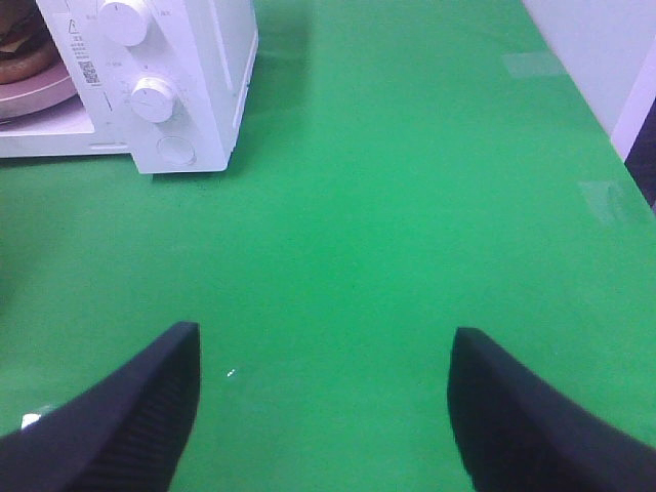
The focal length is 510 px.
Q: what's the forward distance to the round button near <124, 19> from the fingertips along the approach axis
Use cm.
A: About 32.4 centimetres.
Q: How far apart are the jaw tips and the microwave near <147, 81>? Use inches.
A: Approximately 15.3 inches.
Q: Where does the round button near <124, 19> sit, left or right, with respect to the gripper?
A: Confirmed: left.
